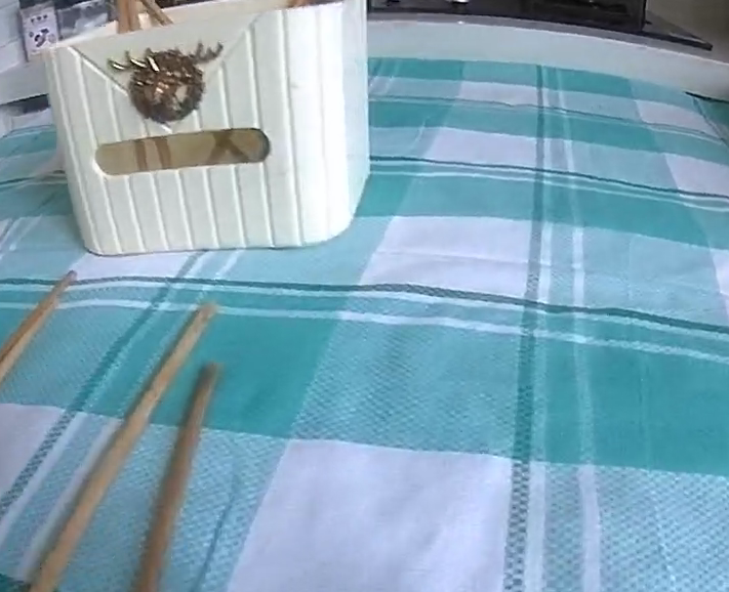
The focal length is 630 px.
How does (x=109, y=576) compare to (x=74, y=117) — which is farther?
(x=74, y=117)

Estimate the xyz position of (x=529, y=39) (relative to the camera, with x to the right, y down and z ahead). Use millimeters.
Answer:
(176, -303, 664)

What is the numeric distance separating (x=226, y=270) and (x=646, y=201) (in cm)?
26.1

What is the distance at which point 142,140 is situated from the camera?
305mm

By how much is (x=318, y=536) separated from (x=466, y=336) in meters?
0.112

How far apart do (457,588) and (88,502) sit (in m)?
0.124

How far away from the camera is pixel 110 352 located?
262 mm

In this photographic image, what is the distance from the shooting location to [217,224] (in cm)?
32.7

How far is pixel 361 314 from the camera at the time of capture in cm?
27.3

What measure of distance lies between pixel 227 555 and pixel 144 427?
2.75 inches

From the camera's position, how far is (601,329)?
0.259 metres

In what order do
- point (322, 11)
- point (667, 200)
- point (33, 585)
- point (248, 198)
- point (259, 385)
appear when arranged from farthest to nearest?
point (667, 200), point (248, 198), point (322, 11), point (259, 385), point (33, 585)

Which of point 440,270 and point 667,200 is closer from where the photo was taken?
point 440,270

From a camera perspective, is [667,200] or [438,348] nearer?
[438,348]

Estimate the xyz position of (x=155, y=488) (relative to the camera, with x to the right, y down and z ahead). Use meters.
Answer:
(-0.071, 0.061, 0.195)

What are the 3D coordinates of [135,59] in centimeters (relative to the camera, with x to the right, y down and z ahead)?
(-11.0, -12.0, 27.9)

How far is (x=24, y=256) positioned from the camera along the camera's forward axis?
0.362 m

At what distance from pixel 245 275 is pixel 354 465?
14.0 centimetres

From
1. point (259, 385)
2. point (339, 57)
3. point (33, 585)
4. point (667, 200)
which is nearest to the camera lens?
point (33, 585)

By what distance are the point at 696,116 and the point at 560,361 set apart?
0.483 m

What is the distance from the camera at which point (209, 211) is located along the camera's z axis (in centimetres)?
32.3

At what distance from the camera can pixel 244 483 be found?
19.5cm

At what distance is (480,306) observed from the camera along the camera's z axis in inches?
10.85
